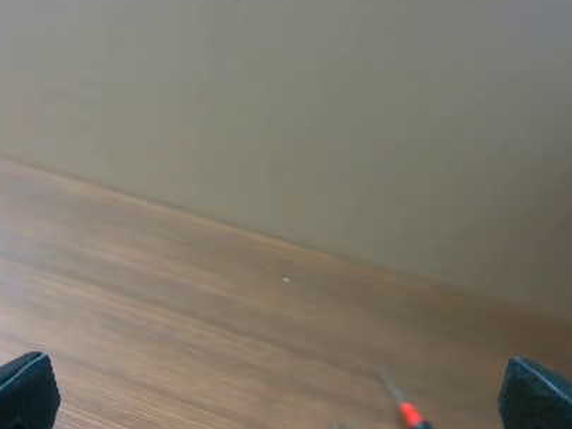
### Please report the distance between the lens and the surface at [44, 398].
9.0 cm

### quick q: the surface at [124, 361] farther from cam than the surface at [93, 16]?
Nope

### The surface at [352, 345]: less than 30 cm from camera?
Nope

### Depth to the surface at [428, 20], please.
53.3 cm

